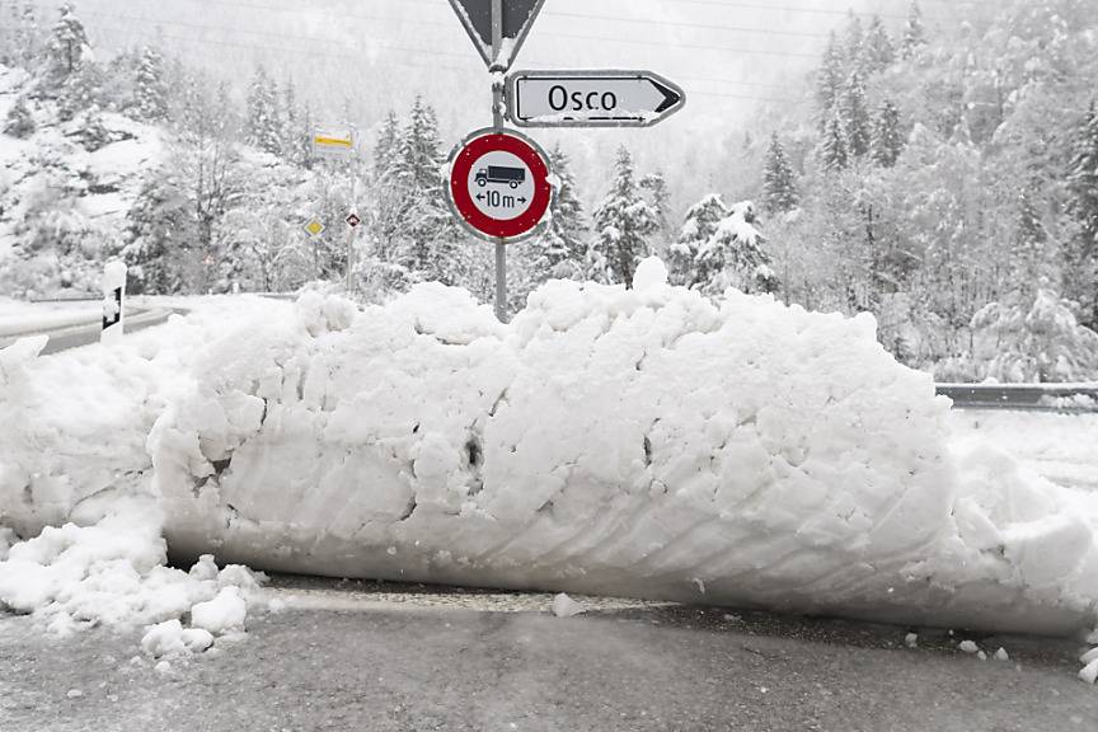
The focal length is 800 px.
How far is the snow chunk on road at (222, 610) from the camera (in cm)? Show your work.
Edges: (190, 610), (248, 610)
Real span ≈ 20.7 cm
Span in the image = 248 - 190 = 58 px
Distance from the camera = focal length × real span / span in the image = 800 × 20.7 / 58 = 285.5 cm
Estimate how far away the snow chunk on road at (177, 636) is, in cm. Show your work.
Edges: (140, 647), (214, 635)
Real span ≈ 25.2 cm
Span in the image = √((214 - 140)² + (647 - 635)²) = 75 px
Distance from the camera = focal length × real span / span in the image = 800 × 25.2 / 75 = 268.8 cm
